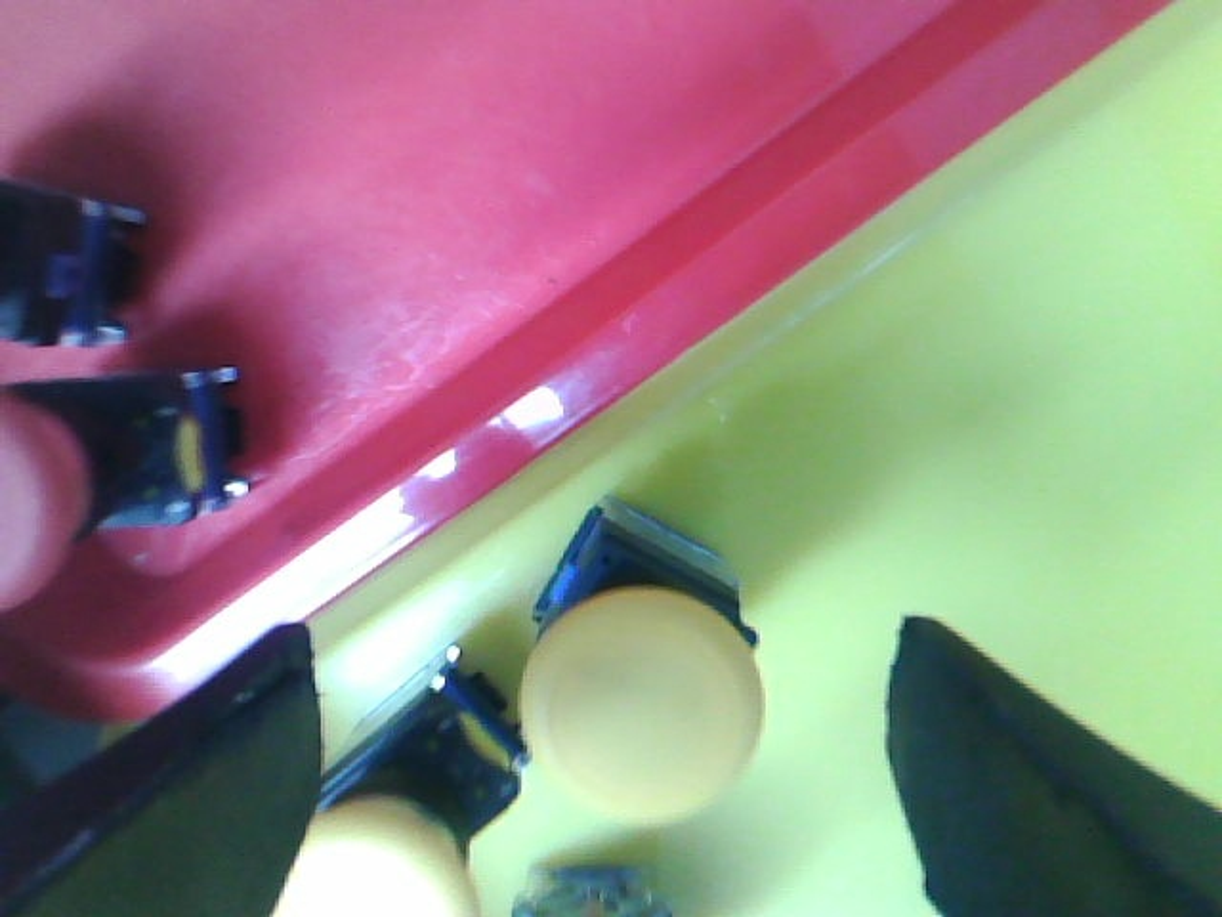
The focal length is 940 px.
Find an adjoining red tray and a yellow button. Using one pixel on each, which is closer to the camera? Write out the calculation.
Adjoining red tray: at (451, 218), depth ~ 20.9 cm
Yellow button: at (642, 692), depth ~ 14.8 cm
Depths: 14.8 < 20.9
Closer to the camera: yellow button
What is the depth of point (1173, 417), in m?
0.213
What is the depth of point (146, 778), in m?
0.079
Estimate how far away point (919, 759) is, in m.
0.106
